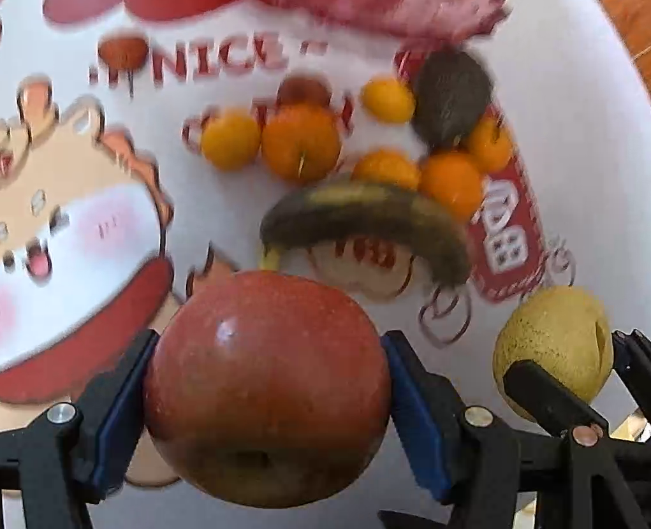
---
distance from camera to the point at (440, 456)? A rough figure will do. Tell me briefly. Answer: About 7 cm.
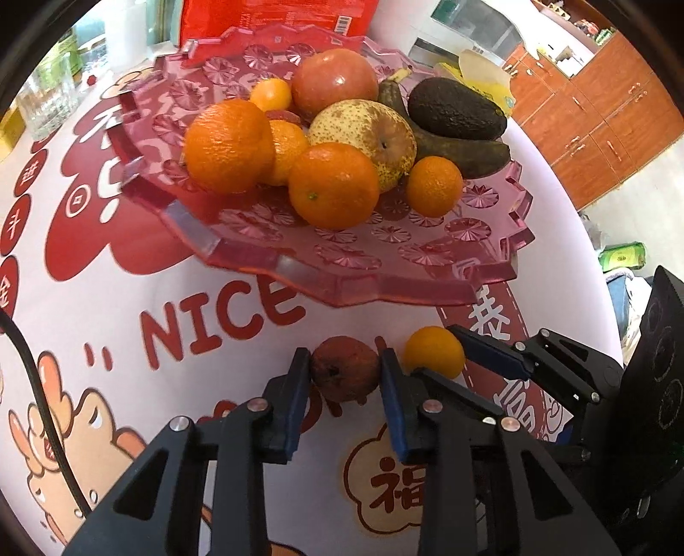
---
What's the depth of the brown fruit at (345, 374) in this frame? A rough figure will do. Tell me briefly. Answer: Roughly 11 cm from the viewpoint.
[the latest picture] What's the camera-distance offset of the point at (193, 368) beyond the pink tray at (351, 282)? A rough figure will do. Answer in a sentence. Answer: I'd say 4 cm.
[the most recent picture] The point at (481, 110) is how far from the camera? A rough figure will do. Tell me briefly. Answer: Estimated at 13 cm.
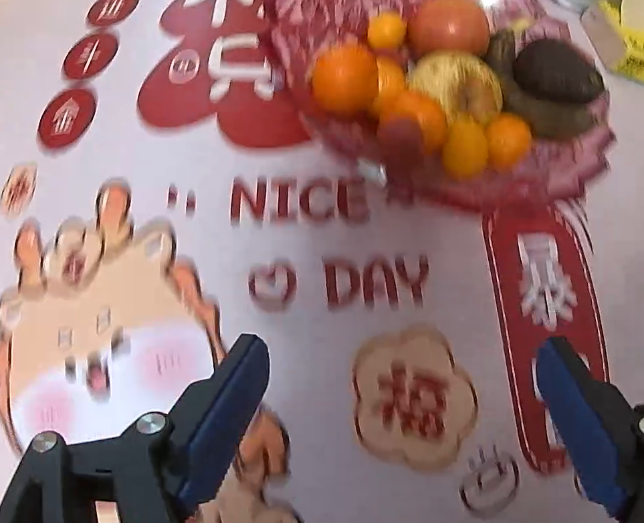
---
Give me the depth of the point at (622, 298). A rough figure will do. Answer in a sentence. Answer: I'd say 28 cm.
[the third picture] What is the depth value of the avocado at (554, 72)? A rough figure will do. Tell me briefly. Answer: About 24 cm.
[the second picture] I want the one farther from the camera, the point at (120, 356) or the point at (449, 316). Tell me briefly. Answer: Probably the point at (449, 316).
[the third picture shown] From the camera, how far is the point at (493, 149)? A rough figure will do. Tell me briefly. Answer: Roughly 25 cm from the viewpoint.
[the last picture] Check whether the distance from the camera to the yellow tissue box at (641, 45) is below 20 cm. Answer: No.
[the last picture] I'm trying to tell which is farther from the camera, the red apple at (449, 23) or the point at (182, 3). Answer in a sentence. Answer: It would be the point at (182, 3).
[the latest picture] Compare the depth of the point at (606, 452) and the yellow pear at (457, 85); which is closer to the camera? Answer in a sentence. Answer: That's the point at (606, 452).
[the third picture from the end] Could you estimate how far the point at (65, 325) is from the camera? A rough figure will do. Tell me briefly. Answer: 18 cm from the camera.
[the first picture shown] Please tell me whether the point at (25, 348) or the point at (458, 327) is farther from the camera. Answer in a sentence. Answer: The point at (458, 327) is the more distant one.
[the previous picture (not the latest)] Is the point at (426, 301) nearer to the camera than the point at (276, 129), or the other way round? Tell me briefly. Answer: Looks like the point at (426, 301).
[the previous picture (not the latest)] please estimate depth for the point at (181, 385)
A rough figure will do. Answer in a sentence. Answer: Its depth is about 11 cm.
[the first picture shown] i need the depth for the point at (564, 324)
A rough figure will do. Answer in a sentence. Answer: I'd say 15 cm.
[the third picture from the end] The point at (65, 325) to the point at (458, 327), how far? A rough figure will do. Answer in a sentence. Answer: My estimate is 25 cm.
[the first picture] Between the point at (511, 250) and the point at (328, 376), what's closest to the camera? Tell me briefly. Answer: the point at (328, 376)
